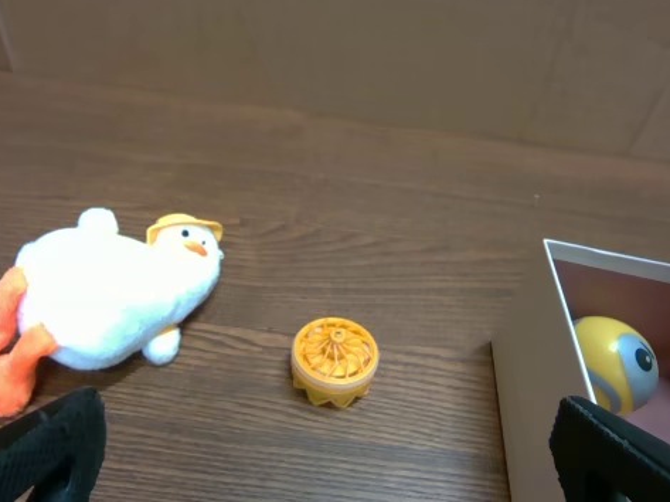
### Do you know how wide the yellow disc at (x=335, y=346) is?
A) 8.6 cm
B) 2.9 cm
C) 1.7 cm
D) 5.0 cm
D

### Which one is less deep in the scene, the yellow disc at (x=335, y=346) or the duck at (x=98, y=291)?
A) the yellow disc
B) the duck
B

